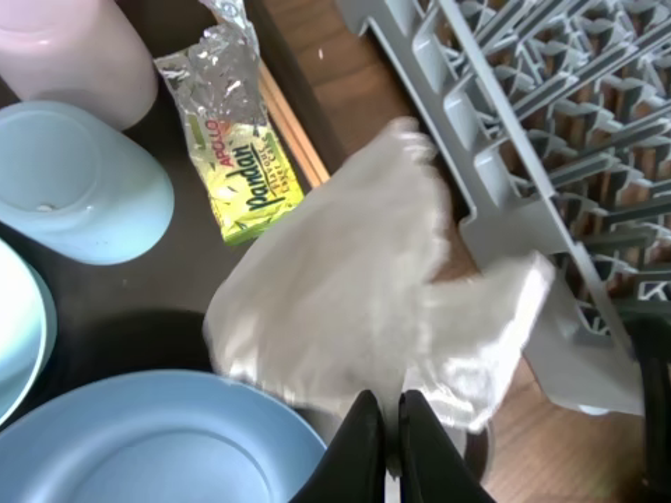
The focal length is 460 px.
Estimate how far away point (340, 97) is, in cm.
31.7
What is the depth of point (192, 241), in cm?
28.1
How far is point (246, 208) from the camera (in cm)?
28.2
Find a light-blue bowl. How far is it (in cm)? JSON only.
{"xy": [158, 435], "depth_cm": 26.4}
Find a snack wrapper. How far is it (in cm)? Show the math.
Pixel: (211, 74)
Edges: (186, 135), (265, 105)
Apparent size = sqrt((265 - 186)^2 + (135 - 105)^2) = 85 px
Physical size ≈ 5.0 cm
Depth = focal length * physical size / apparent size = 460 * 5.0 / 85 = 27.1 cm
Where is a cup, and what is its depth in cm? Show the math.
Pixel: (62, 176)
Edges: (36, 239), (101, 123)
Apparent size = sqrt((101 - 36)^2 + (239 - 123)^2) = 133 px
Physical size ≈ 5.9 cm
Depth = focal length * physical size / apparent size = 460 * 5.9 / 133 = 20.4 cm
